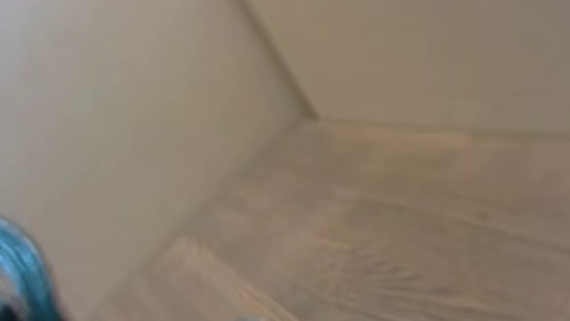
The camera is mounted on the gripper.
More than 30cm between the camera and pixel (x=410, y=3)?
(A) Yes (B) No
(A)
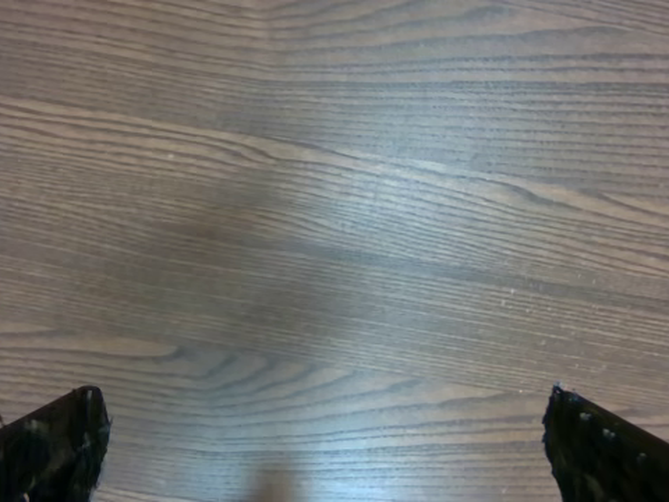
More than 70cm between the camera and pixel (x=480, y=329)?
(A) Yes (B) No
(B)
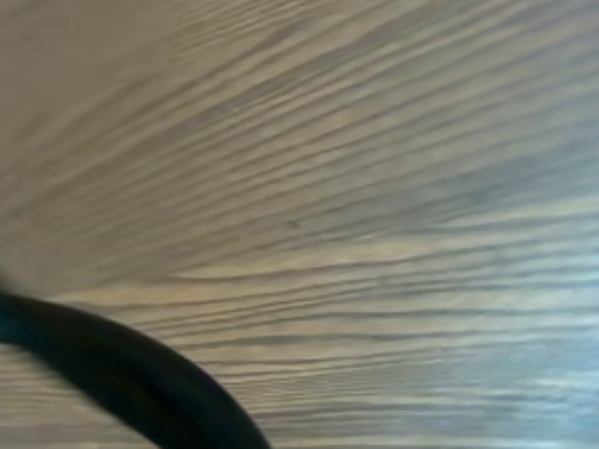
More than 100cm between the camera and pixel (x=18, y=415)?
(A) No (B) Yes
(A)
